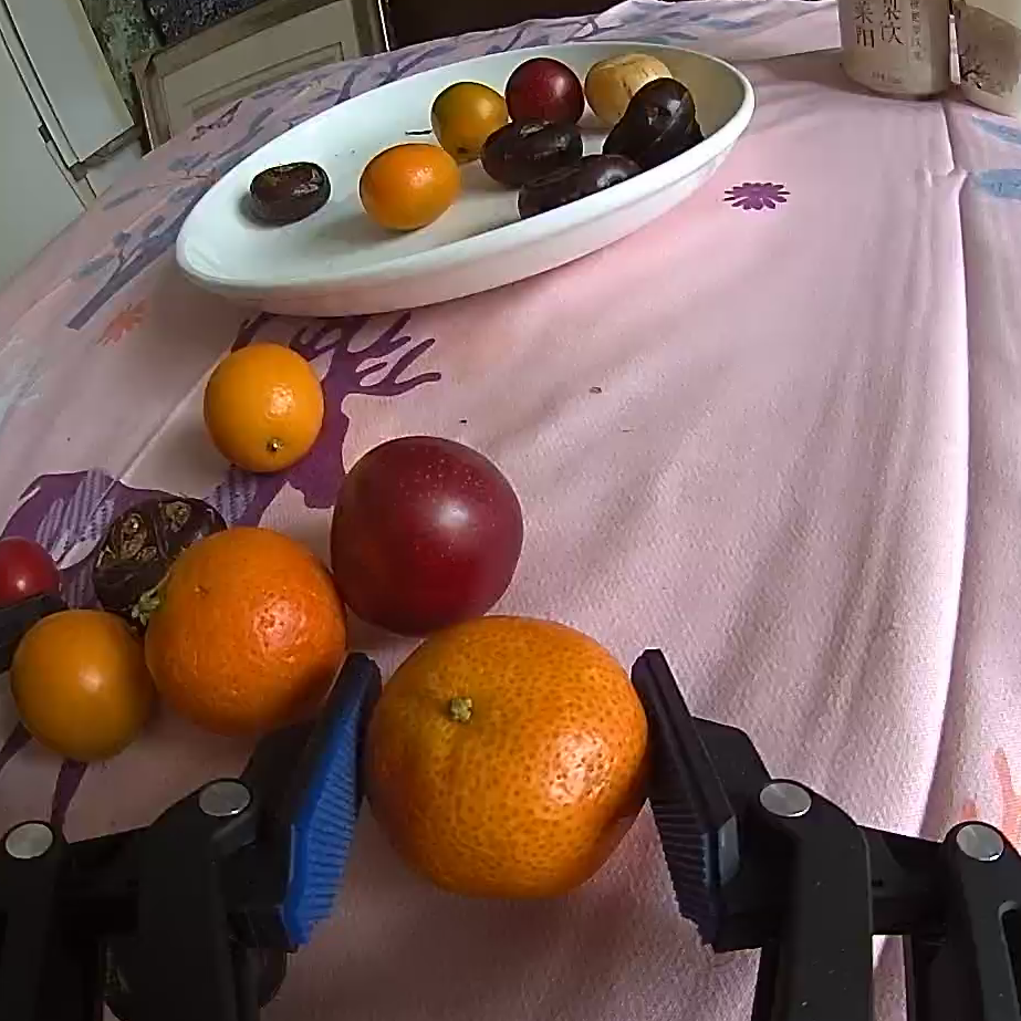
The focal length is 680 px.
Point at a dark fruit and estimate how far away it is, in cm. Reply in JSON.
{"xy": [426, 520], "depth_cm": 12.4}
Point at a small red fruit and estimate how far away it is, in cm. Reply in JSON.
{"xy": [543, 91], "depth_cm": 27.3}
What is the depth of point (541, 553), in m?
0.15
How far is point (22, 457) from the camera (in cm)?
25.4
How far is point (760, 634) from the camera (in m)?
0.12
